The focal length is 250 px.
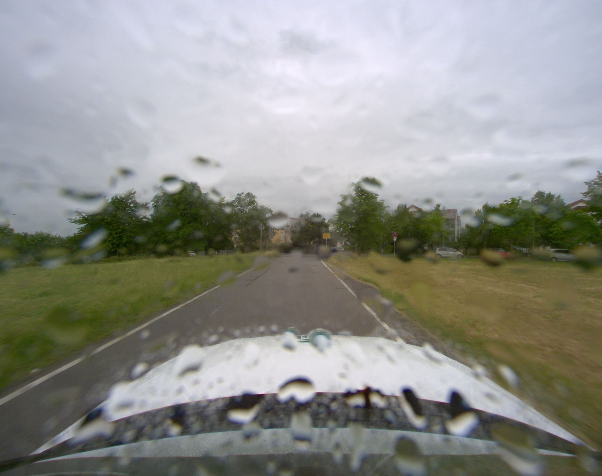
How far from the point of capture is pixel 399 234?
39.2m

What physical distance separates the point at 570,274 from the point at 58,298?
2081cm

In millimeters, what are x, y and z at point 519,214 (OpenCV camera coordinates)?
(25101, -2719, 28421)

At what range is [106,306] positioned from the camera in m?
5.58

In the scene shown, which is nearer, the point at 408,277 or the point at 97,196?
the point at 408,277

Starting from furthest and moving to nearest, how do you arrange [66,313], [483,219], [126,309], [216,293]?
[483,219]
[216,293]
[126,309]
[66,313]

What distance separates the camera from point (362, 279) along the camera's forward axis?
381 inches

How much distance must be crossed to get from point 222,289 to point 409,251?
4354 cm

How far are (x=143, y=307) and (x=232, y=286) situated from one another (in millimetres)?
3104

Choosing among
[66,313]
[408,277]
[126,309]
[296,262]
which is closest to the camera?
[66,313]

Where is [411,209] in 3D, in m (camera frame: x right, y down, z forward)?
(24.47, -6.23, 55.04)

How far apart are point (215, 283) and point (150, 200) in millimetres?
28639

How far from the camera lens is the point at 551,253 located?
28.6 meters

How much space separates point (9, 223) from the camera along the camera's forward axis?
36.2m

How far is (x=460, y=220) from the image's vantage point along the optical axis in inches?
2506

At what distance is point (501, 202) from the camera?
28760mm

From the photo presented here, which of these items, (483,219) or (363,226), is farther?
(483,219)

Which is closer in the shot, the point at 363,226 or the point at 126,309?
the point at 126,309

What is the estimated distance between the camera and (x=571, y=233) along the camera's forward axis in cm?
2640

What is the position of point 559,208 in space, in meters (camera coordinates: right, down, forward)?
(39.14, -4.36, 37.51)

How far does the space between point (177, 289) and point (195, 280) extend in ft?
3.69

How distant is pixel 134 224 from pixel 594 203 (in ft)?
171

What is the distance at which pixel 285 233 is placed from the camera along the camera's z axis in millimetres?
63236
